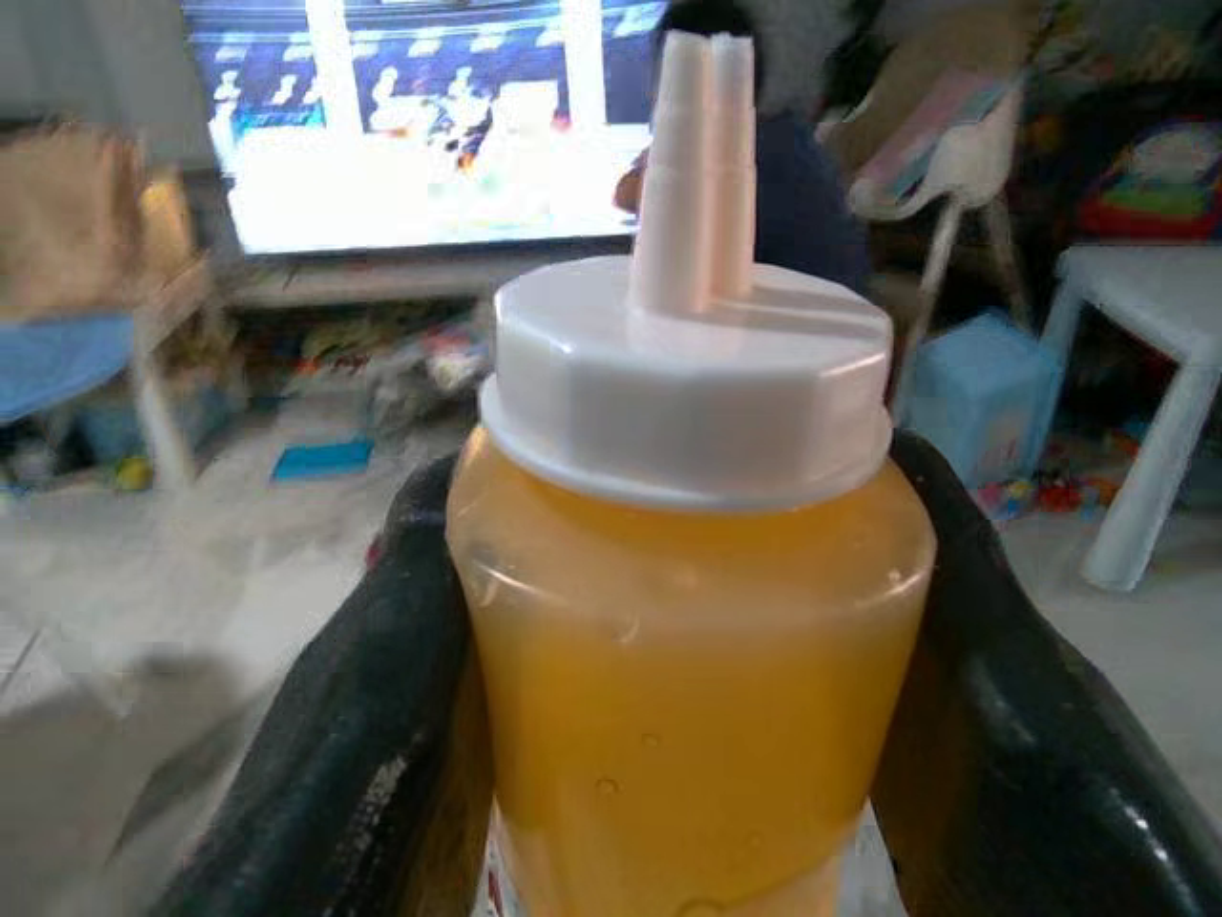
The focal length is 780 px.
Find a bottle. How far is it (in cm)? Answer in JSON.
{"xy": [690, 535], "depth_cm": 6.0}
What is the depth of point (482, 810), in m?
0.071
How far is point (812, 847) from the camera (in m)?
0.073
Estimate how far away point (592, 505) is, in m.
0.062
